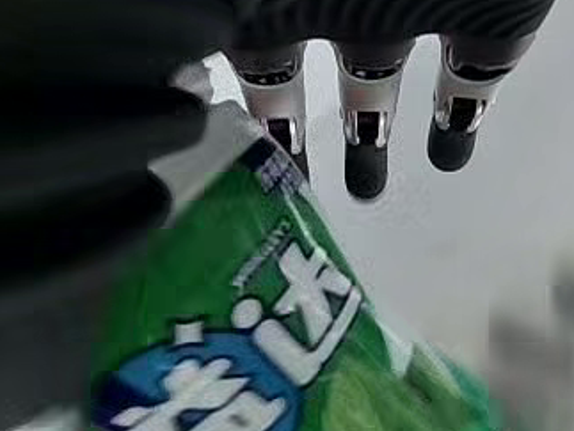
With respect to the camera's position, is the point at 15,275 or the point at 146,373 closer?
the point at 15,275

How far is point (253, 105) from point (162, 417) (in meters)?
0.077

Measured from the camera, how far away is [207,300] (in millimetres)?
86

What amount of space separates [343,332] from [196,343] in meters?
0.027

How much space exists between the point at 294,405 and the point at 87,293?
4.3 centimetres

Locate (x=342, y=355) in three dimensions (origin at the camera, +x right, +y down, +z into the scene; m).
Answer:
(0.010, 0.024, 0.095)

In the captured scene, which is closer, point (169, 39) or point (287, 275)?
point (169, 39)

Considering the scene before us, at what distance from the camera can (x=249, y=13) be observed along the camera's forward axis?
64 mm

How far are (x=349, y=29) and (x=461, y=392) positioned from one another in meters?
0.071

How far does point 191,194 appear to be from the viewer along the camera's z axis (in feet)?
0.294

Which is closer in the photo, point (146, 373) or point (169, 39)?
point (169, 39)

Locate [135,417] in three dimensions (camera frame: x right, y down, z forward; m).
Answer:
(-0.022, 0.030, 0.084)

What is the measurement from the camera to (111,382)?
0.083 m

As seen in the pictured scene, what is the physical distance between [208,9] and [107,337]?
4.8 centimetres

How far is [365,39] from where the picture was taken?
0.084m

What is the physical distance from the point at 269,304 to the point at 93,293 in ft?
0.104

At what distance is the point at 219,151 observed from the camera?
95 mm

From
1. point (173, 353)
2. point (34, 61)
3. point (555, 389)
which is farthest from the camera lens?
point (555, 389)

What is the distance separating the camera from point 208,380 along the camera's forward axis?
0.084 m

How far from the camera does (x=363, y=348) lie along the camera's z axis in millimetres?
97

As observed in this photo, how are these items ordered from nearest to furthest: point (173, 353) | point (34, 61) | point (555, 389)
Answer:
point (34, 61) → point (173, 353) → point (555, 389)

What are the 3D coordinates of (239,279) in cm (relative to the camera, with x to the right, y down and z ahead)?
(-0.7, 1.0, 8.5)

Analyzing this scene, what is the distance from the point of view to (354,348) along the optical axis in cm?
9.6
